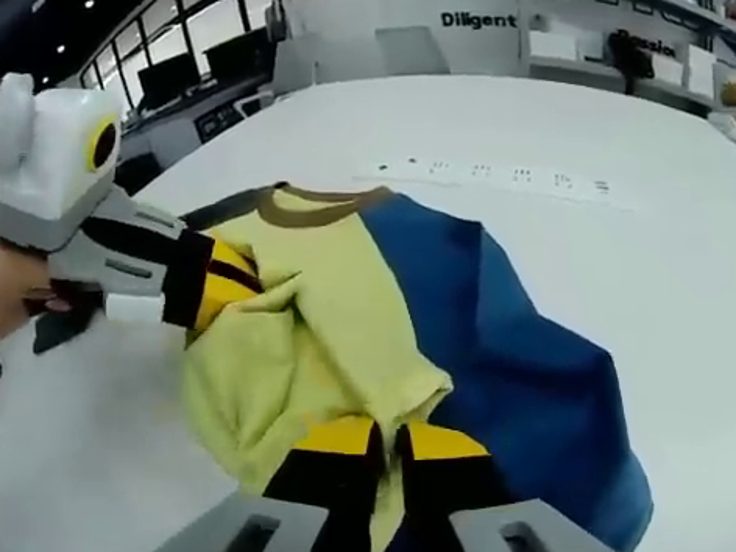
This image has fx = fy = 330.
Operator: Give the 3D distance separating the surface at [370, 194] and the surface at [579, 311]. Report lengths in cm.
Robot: Roughly 19.3 centimeters.
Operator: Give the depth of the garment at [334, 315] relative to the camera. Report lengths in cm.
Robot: Roughly 16.8 centimeters.
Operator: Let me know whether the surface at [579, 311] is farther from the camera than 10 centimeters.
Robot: Yes.
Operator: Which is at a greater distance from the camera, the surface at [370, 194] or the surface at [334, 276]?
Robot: The surface at [370, 194].
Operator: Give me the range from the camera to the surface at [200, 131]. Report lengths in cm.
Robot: Roughly 168.2 centimeters.
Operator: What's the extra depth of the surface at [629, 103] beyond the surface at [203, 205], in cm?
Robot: Roughly 12.1 centimeters.
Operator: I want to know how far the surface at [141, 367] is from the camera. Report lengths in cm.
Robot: Roughly 18.8 centimeters.
